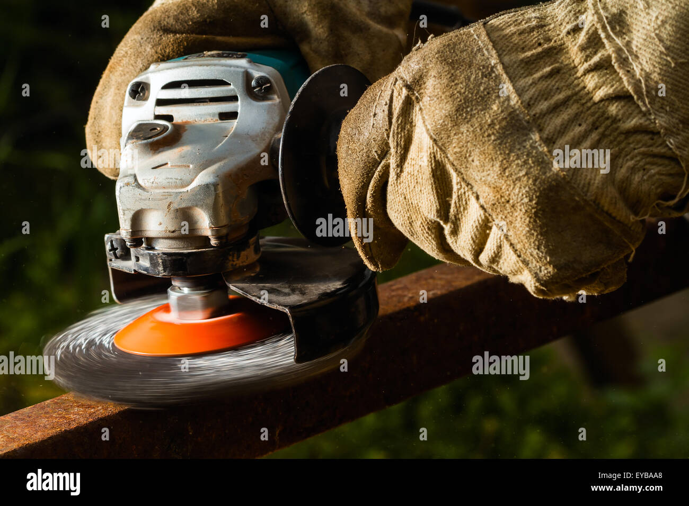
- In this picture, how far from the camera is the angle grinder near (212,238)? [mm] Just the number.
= 373
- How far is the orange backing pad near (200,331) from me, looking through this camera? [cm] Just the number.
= 40.3
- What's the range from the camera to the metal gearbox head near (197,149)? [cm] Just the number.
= 37.6
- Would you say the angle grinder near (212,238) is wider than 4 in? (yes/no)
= Yes
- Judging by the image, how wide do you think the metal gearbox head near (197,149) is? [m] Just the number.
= 0.057
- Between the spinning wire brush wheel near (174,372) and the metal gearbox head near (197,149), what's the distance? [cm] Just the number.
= 8.0
